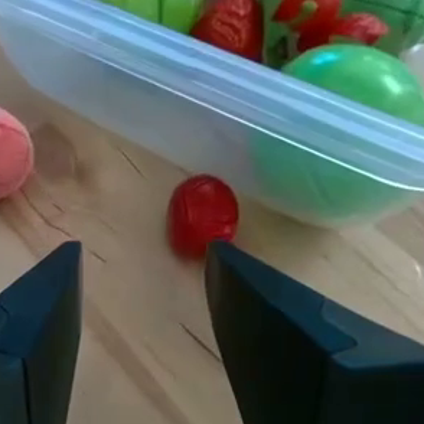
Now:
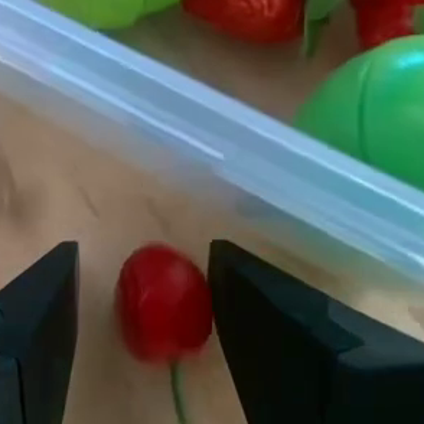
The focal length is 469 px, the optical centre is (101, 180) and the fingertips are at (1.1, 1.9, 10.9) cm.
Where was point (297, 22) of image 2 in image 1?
[259, 51]
